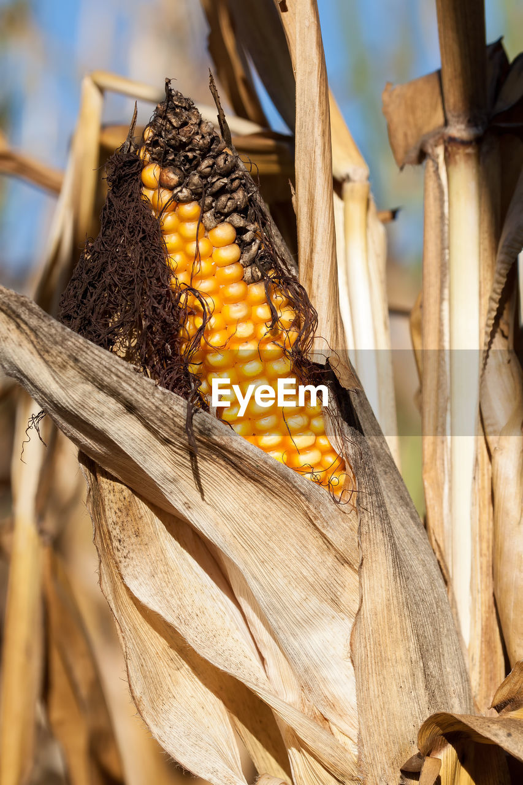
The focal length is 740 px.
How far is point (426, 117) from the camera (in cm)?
36.3
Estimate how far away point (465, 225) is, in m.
0.333
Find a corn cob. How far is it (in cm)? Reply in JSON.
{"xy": [229, 285], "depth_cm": 24.7}
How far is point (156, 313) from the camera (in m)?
0.246
